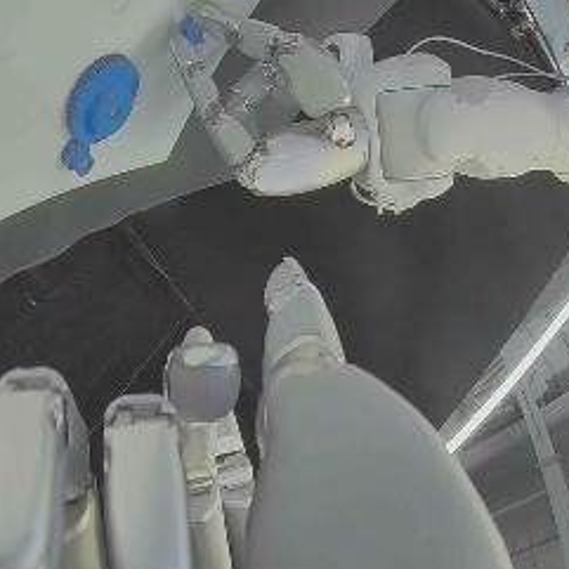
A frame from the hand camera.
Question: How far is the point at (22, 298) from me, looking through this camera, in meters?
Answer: 0.585 m

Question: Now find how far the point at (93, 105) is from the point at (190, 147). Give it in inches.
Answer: 9.2 in

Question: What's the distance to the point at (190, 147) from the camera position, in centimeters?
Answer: 43.3 cm

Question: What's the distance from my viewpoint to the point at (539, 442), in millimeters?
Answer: 1712 mm

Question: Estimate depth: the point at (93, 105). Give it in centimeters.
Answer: 20.3 cm

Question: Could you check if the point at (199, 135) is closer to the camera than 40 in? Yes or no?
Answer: yes

